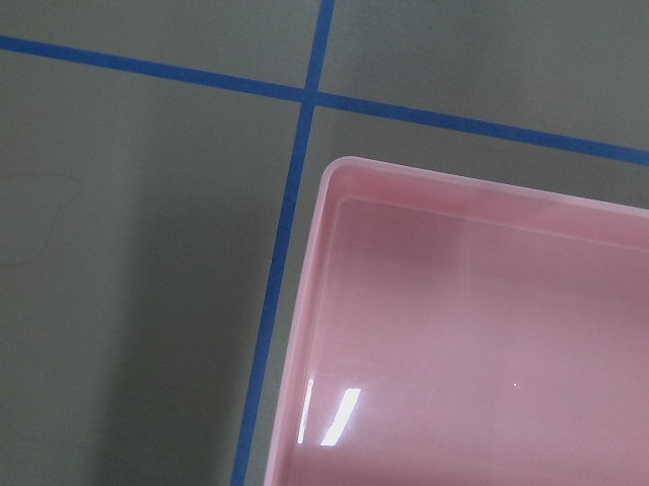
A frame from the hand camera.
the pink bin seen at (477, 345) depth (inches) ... 13.1
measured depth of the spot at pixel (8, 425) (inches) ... 13.5
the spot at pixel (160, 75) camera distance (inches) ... 13.4
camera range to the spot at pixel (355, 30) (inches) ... 13.3
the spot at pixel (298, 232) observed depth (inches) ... 13.4
